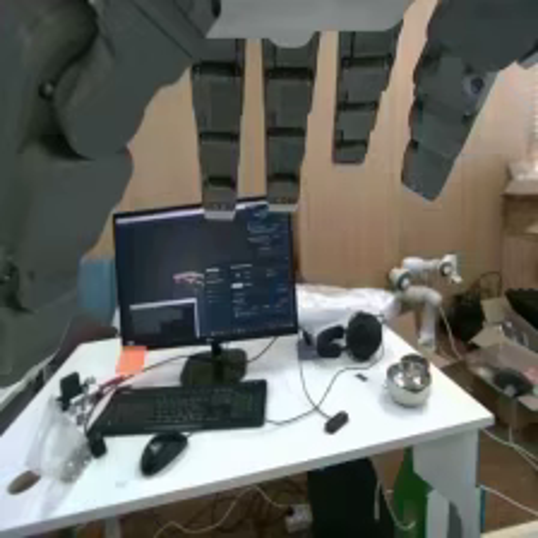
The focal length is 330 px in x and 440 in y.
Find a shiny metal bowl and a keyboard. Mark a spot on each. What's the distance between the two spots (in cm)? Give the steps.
Shiny metal bowl: pixel (409, 383), depth ≈ 82.0 cm
Keyboard: pixel (186, 409), depth ≈ 85.2 cm
Offset across the image ≈ 57.0 cm
Depth offset = 85.2 - 82.0 = 3.2 cm
Straight-line distance = sqrt(offset across the image^2 + depth offset^2) = sqrt(57.0^2 + 3.2^2) = 57.1 cm
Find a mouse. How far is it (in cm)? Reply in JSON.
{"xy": [164, 452], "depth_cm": 70.2}
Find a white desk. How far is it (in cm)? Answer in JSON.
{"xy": [313, 455], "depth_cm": 70.0}
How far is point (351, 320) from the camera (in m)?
1.056
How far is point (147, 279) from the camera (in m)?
0.992
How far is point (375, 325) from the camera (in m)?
1.015
